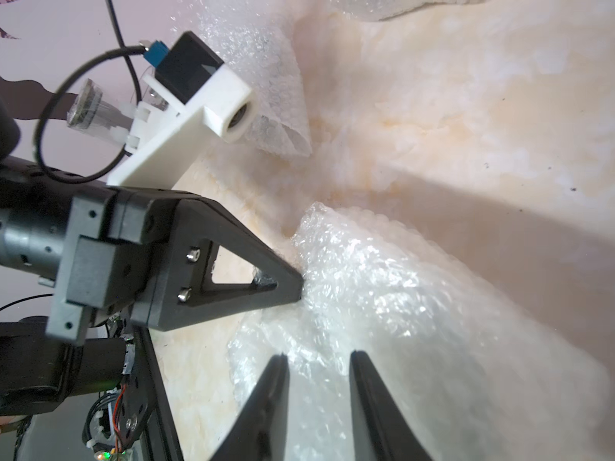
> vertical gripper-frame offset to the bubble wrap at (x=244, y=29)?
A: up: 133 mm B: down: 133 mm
A
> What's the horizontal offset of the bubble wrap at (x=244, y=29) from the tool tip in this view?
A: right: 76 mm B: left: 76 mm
B
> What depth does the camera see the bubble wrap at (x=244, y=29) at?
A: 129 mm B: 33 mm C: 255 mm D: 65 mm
C
